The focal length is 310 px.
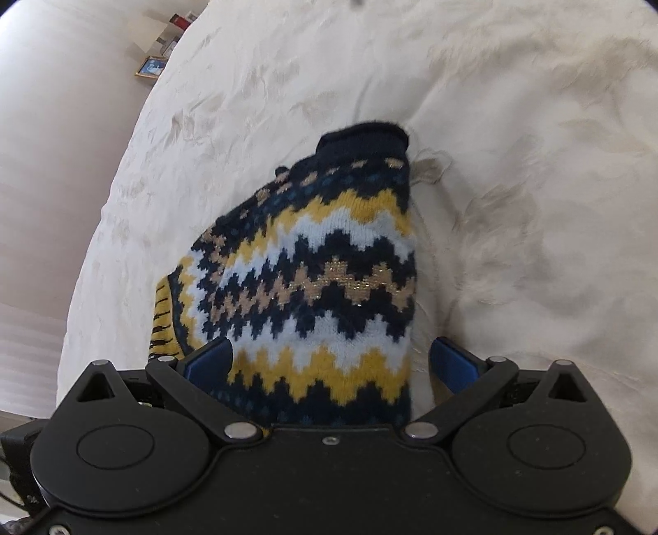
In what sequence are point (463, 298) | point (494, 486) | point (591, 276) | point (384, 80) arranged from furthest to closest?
point (384, 80), point (463, 298), point (591, 276), point (494, 486)

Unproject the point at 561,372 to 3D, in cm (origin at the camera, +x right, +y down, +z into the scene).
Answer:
(6.9, 2.9, 7.1)

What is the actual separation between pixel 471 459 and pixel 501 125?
14.1 cm

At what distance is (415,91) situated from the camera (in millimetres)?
163

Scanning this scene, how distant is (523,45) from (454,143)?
86 millimetres

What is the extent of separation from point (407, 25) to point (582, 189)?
0.180m

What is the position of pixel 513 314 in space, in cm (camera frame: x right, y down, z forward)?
(7.0, 1.4, 10.5)

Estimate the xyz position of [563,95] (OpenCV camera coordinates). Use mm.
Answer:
(111, -88, 97)

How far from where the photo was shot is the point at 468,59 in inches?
5.50

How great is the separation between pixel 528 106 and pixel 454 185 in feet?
0.194

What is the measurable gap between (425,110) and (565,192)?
9.7cm

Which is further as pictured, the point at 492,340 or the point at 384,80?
the point at 384,80

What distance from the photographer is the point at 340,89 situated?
0.668ft

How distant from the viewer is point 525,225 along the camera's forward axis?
107 millimetres

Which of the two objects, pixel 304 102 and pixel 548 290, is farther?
pixel 304 102

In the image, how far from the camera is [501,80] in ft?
0.406

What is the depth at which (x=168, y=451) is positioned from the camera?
47mm

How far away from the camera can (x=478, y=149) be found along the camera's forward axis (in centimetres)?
12.7

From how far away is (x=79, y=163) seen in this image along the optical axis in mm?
1057

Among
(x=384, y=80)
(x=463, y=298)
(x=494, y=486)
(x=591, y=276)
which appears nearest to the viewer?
(x=494, y=486)

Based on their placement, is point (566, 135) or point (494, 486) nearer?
point (494, 486)

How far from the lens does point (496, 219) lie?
4.58 inches

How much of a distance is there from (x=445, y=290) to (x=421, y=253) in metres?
0.021
